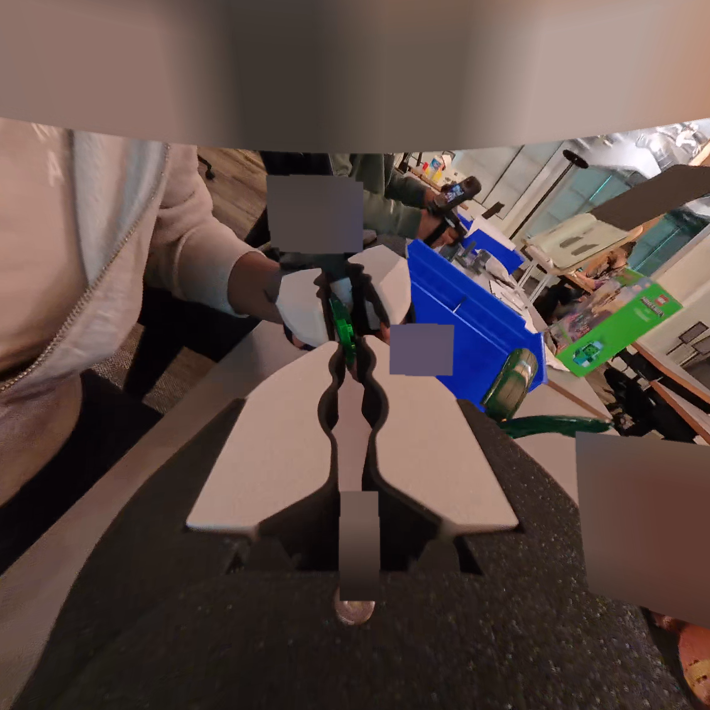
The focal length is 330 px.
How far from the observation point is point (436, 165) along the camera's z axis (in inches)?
147.35

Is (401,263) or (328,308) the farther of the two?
(401,263)

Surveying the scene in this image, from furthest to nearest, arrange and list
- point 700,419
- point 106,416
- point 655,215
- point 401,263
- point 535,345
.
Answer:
point 700,419 > point 655,215 > point 535,345 > point 106,416 > point 401,263

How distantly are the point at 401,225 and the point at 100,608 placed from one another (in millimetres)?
936

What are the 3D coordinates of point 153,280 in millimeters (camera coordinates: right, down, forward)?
(-220, -81, 370)

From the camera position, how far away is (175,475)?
71mm

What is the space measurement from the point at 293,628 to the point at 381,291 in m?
0.129

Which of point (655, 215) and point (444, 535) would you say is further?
point (655, 215)

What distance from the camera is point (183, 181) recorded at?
1.045 feet

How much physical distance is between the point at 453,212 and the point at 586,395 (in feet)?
1.840

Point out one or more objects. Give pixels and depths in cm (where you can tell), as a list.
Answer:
- blue bin [467, 316]
- green box [618, 329]: 81.5 cm

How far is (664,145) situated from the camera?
4.665 metres

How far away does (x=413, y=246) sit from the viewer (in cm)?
61.6

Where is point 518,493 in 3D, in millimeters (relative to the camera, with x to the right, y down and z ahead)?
(34, 29, 68)

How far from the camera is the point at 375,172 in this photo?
886 mm

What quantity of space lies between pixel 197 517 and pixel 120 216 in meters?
0.219

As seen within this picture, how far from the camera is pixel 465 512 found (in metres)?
0.064

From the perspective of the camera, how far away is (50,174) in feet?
0.614
